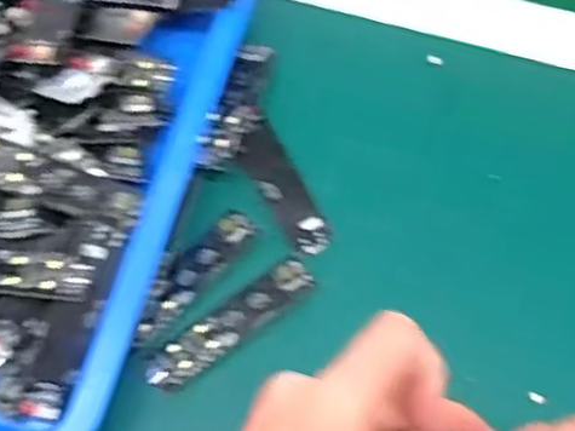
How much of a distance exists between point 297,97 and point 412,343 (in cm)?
20.9

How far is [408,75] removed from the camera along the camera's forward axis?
46.1cm

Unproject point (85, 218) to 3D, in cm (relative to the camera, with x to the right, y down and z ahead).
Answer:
(-9.5, 0.1, 37.9)

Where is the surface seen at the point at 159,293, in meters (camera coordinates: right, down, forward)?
(-0.063, 0.039, 0.398)

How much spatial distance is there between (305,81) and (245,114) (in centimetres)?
4.3

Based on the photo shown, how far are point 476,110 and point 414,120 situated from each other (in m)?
0.036

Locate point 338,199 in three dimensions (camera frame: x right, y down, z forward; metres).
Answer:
(0.028, -0.009, 0.432)

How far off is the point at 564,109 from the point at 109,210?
0.258 metres

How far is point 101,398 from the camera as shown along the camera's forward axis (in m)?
0.351

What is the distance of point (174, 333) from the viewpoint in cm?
39.3

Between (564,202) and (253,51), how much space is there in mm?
191

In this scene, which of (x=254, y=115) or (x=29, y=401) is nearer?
(x=29, y=401)

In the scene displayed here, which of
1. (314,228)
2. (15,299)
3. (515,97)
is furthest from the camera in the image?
(515,97)

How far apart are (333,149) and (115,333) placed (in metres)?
0.158

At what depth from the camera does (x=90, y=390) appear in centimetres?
35.2

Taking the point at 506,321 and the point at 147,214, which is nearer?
the point at 147,214

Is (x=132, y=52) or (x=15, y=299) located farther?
(x=132, y=52)

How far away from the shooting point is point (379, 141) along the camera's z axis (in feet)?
1.466

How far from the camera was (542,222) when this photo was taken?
1.414ft

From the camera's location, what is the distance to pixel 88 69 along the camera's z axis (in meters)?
0.420

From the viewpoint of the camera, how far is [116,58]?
0.425 meters

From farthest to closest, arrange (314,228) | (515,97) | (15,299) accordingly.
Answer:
(515,97) → (314,228) → (15,299)

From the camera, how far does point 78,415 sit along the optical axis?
1.149ft
